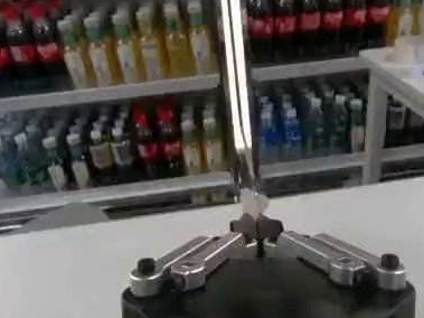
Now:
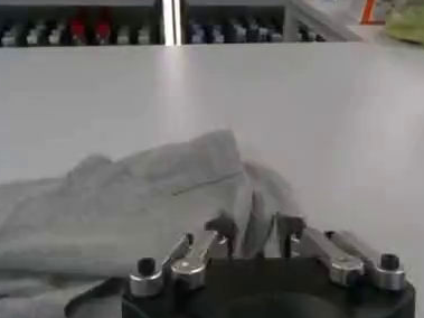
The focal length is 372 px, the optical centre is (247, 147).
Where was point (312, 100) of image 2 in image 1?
out of view
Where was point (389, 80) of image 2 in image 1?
out of view
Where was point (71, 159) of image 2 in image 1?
out of view
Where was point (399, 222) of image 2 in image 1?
out of view
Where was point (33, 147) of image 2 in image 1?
out of view
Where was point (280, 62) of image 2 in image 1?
out of view
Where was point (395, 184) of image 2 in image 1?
out of view
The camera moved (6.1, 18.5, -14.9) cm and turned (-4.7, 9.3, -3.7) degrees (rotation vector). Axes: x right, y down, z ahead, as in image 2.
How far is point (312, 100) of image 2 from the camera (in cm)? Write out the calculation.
Same point in image 1: out of view, so can't triangulate
Depth: about 44.0 cm
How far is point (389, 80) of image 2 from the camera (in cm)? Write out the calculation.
Same point in image 1: out of view, so can't triangulate
Depth: about 51.2 cm
